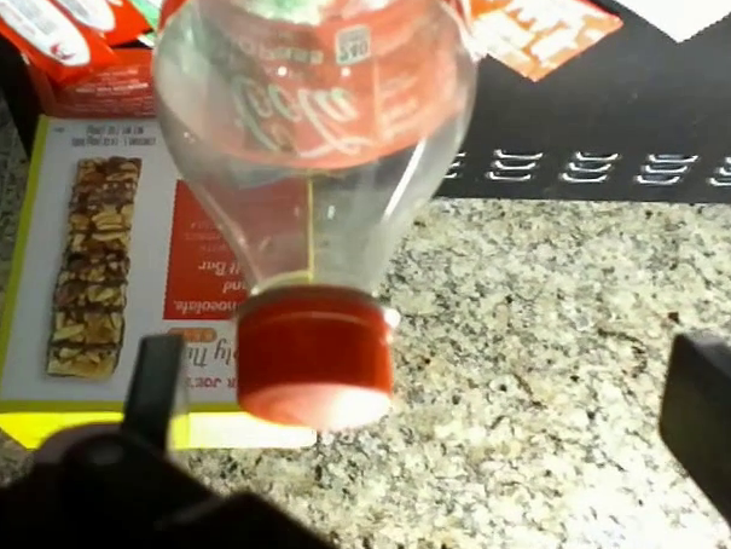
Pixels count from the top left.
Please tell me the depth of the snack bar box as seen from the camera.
0.396 m
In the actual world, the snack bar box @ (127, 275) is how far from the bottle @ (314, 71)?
0.240 m
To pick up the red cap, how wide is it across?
0.028 m
